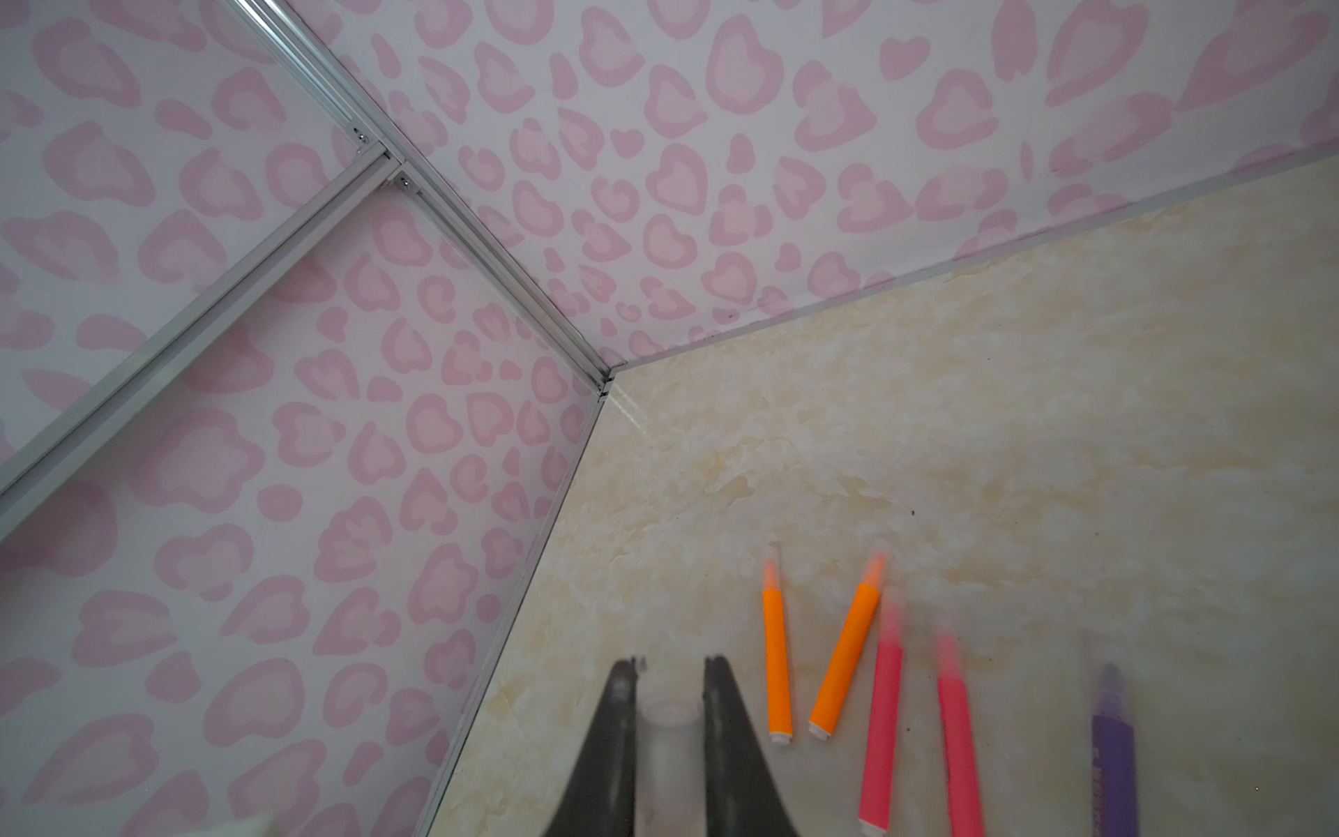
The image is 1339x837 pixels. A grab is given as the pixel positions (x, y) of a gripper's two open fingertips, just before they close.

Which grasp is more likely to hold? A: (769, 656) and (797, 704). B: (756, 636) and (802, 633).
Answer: B

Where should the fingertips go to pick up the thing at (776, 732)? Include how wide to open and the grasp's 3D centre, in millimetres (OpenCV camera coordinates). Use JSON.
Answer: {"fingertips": [[757, 637], [801, 631]], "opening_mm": 35, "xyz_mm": [87, 153, 359]}

